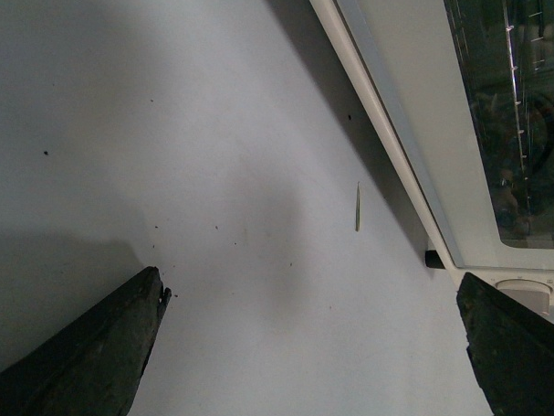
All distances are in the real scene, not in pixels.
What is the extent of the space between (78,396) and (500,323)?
0.089m

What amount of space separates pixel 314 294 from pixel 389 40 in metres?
0.116

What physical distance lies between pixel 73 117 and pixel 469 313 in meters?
0.111

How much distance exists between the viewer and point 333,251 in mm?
197

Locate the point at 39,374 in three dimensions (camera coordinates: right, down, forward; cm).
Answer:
(-4.1, 2.9, 6.1)

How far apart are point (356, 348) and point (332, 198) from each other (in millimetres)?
90

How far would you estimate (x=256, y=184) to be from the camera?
14.4cm

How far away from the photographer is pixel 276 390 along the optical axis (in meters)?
0.147

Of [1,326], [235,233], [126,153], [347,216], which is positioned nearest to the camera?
[1,326]

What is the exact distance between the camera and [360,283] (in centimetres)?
22.4

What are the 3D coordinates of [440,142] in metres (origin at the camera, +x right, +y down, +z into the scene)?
(0.082, -0.033, 0.184)

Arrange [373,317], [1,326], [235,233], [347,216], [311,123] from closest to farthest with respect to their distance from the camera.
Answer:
[1,326], [235,233], [311,123], [347,216], [373,317]

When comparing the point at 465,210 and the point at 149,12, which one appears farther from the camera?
the point at 465,210

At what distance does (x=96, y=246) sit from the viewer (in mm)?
89

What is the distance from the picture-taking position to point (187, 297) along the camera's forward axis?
11.2 cm

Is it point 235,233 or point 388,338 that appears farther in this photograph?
point 388,338

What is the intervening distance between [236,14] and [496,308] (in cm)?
13.3

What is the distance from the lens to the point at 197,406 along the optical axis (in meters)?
0.112

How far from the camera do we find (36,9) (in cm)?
8.3

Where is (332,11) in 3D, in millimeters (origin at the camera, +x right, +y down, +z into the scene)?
(21, -75, 139)

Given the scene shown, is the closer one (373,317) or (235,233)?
(235,233)

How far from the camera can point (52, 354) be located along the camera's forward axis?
2.58 inches

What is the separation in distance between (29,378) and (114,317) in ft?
0.059
